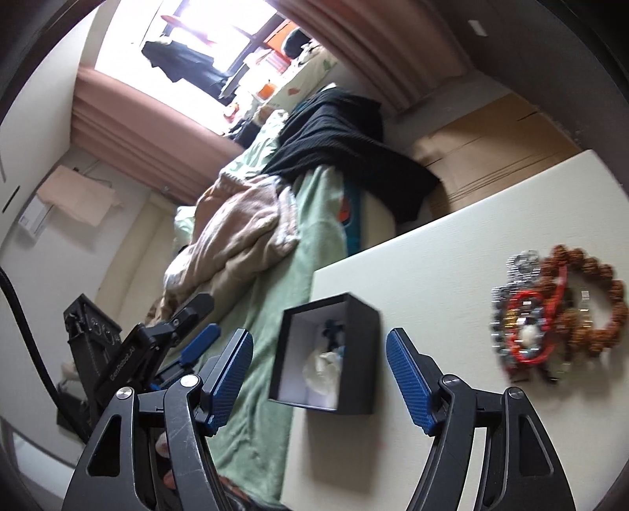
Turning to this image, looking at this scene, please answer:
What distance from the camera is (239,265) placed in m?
0.496

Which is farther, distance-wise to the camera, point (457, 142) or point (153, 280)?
point (153, 280)

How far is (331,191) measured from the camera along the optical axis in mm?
558

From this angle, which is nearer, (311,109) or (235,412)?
(235,412)

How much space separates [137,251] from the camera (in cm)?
179.0

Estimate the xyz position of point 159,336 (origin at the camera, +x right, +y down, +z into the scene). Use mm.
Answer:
(-105, 44, 132)

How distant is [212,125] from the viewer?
1538 millimetres

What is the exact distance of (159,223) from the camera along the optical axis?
1995 millimetres

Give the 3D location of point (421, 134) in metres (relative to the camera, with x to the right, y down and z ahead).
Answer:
(0.532, -0.699, 1.021)

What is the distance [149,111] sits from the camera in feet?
3.911

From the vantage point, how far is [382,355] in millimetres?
234

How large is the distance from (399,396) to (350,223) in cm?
47.3

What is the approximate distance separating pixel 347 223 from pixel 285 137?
691 millimetres

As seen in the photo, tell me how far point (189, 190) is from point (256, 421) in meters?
2.200

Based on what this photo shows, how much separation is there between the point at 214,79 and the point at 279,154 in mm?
1591

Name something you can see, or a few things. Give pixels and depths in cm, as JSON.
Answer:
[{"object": "worktop", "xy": [433, 256], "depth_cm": 23.8}]

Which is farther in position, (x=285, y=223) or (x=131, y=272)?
(x=131, y=272)

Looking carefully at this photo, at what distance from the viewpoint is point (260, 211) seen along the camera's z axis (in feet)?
1.754
